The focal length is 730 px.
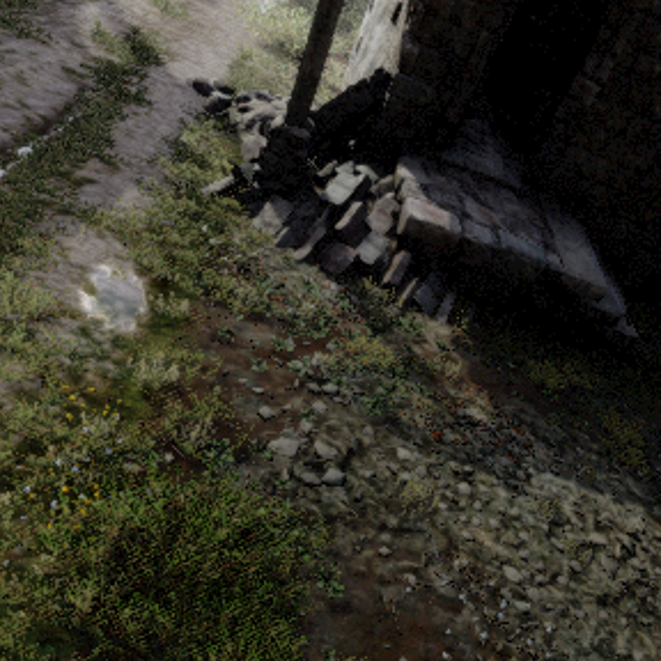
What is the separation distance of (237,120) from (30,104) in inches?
134

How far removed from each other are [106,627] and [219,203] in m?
6.86

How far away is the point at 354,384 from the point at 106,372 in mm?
2729

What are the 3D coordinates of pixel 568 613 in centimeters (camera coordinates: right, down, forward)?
(232, 277, 659)

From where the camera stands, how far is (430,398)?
8899 mm

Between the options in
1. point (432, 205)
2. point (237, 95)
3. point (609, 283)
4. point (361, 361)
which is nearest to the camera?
point (361, 361)

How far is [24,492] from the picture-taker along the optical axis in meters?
5.73

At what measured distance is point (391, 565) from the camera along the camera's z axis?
6360 millimetres

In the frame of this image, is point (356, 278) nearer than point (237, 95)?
Yes

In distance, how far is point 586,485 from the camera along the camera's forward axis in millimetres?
8563

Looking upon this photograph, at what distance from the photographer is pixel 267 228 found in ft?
35.9

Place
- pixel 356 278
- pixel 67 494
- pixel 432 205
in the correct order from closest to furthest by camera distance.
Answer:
pixel 67 494 < pixel 356 278 < pixel 432 205

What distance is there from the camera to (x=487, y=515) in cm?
742

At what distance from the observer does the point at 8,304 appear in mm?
7329

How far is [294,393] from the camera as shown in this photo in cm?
804

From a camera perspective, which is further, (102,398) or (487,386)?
(487,386)

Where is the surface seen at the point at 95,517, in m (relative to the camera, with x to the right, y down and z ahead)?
(-1.71, 1.42, 5.52)

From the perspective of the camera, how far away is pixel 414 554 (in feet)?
21.6

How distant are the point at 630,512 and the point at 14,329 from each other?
275 inches

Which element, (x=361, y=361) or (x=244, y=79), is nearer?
(x=361, y=361)

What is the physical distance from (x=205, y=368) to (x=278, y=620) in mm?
3284

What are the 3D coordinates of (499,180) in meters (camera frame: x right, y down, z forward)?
(2.95, -2.46, 12.90)

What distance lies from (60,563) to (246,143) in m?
8.88
